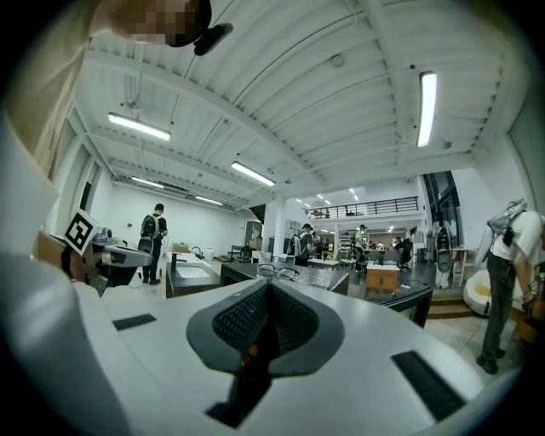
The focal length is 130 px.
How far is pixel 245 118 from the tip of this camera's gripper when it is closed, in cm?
221.1

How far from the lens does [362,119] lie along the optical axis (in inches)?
56.01

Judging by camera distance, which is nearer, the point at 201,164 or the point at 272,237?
the point at 201,164

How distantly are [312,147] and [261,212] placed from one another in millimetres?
3209

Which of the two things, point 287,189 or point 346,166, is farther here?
point 287,189

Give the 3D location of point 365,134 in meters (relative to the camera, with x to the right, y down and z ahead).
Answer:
(1.588, -1.406, 1.664)

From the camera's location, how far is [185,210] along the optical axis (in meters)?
4.822

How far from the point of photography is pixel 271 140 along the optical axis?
200.5cm

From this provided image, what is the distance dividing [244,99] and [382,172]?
10.581ft

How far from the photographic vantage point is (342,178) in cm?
317.7

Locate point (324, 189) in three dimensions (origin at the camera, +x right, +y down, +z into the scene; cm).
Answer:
(154.8, -80.7, 355.7)

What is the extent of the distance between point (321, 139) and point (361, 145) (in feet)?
2.595

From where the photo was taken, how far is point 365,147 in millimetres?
1957

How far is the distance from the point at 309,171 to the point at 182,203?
5077 millimetres

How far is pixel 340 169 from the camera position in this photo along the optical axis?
9.285 feet

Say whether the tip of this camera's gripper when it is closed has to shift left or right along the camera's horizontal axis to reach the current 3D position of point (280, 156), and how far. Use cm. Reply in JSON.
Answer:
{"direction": "right", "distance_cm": 19.5}

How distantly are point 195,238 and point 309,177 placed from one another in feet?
16.129

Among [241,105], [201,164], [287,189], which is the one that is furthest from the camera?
[287,189]

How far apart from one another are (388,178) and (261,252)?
409.6 cm

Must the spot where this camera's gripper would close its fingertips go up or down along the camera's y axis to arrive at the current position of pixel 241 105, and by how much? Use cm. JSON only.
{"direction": "up", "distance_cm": 167.8}

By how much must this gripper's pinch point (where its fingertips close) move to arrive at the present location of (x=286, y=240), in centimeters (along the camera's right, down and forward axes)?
(50.5, 75.7, 422.4)

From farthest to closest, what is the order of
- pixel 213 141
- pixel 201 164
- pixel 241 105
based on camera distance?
pixel 201 164 > pixel 213 141 > pixel 241 105

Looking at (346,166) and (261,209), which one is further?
(261,209)

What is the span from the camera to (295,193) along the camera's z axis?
4146mm

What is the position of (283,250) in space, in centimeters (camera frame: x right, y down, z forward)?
(37.0, 112.4, 416.6)

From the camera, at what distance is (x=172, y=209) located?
15.005 ft

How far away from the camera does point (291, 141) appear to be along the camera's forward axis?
218.7cm
